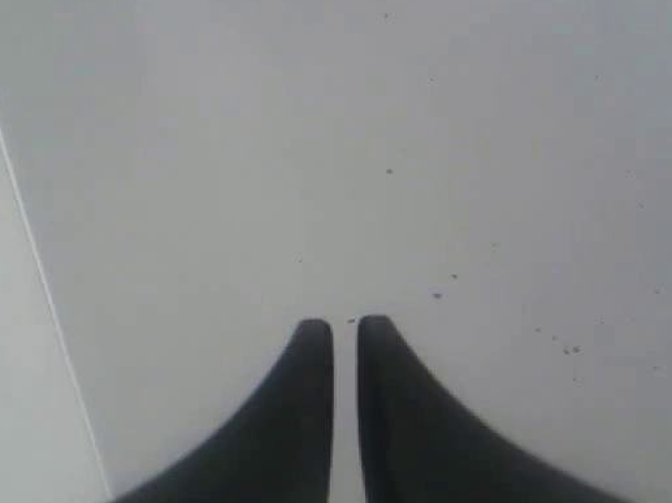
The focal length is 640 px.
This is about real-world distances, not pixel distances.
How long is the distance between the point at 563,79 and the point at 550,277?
188 mm

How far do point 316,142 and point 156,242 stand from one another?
8.00 inches

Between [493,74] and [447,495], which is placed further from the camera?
[493,74]

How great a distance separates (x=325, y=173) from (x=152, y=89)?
207 millimetres

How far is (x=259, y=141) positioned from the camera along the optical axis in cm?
65.6

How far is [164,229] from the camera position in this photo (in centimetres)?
68.3

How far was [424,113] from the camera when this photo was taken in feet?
2.04

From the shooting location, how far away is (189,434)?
0.70 m

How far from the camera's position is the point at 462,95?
0.62 m

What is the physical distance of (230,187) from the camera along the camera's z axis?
0.67 meters

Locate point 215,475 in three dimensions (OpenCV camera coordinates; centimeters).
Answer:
(-1.4, 2.5, 7.4)

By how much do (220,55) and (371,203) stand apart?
22.0 centimetres

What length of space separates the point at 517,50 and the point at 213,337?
42.2 cm

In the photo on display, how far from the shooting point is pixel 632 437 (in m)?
0.62

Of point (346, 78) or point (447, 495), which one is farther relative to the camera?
point (346, 78)

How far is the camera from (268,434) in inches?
3.35

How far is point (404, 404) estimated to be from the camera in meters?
0.09

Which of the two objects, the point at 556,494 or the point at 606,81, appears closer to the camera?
the point at 556,494

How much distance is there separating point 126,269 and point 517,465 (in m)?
0.67

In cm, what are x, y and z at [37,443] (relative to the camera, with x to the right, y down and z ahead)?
(-30.3, 19.4, 67.2)

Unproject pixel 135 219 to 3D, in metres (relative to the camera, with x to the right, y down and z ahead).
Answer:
(-0.214, -0.035, 0.689)
